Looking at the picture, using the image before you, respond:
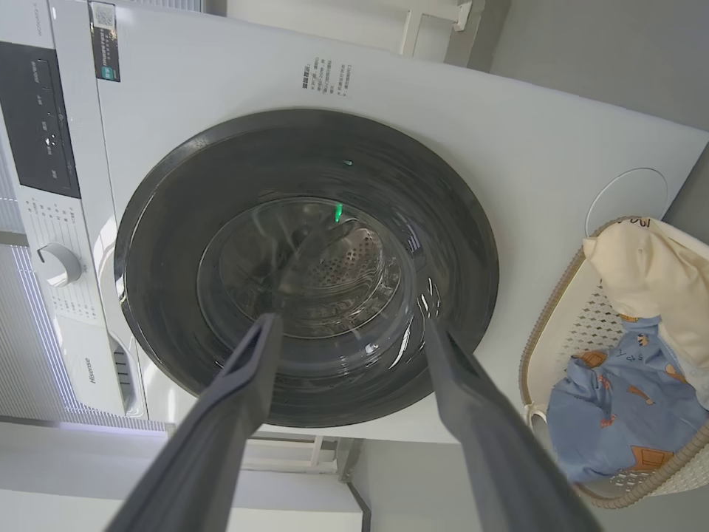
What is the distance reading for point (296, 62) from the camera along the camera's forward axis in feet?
1.107

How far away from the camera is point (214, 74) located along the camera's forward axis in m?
0.336

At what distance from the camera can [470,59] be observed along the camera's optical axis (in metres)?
0.953

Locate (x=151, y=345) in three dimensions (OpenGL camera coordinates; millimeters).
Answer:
(-261, -103, -456)

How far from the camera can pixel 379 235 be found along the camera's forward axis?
1.542 ft

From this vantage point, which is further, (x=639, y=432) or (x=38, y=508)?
(x=38, y=508)

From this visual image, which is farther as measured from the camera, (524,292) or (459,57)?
(459,57)

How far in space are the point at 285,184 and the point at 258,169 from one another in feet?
0.109

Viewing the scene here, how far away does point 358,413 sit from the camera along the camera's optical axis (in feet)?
1.816

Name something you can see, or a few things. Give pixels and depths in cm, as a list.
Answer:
- door (181, 222): 38.4 cm
- knob (59, 264): 42.3 cm

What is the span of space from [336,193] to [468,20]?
0.883 metres

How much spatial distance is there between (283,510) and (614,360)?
149.3 centimetres

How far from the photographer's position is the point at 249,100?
0.350m

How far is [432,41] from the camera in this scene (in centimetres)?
104.9

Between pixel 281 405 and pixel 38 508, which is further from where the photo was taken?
pixel 38 508

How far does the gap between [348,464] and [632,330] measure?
5.481 feet

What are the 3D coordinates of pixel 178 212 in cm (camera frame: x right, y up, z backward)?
(-18.5, 5.6, -37.3)

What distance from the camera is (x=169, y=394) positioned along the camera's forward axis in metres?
0.529
